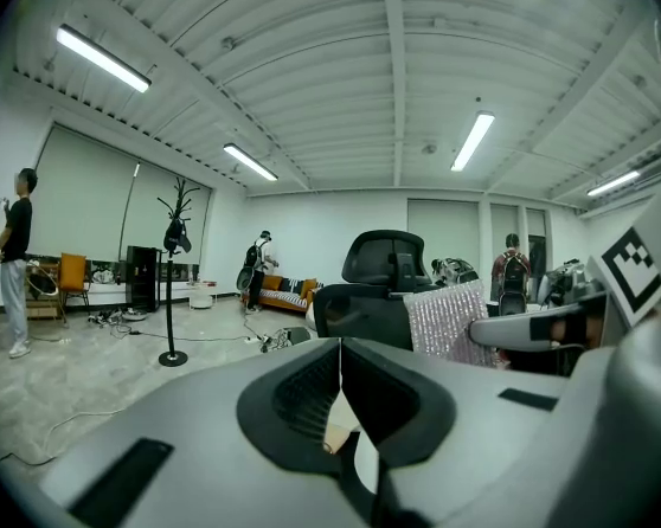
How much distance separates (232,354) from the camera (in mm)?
1731

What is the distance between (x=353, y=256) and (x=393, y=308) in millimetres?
221

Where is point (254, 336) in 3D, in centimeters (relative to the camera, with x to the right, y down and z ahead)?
(-103.7, 99.5, 226.2)

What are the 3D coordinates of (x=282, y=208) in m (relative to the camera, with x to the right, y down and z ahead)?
(-1.134, -1.283, 4.001)

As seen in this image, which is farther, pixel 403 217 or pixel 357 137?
pixel 403 217

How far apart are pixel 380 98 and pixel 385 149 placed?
962 millimetres

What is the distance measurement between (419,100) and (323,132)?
130.5cm

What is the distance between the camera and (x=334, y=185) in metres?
3.541

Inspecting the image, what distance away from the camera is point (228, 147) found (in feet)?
6.372

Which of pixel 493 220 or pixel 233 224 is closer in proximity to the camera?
pixel 493 220

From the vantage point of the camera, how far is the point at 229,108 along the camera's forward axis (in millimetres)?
1511

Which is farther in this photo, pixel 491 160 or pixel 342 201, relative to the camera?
pixel 342 201

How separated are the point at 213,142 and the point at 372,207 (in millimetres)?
3178

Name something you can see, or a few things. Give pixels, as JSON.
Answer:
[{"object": "coat stand", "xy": [169, 295]}, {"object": "pan", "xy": [341, 427]}]

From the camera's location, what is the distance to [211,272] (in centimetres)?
364.1

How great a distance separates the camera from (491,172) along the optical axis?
229.0 cm

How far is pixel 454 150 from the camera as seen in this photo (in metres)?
2.023

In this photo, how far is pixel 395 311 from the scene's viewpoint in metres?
0.575
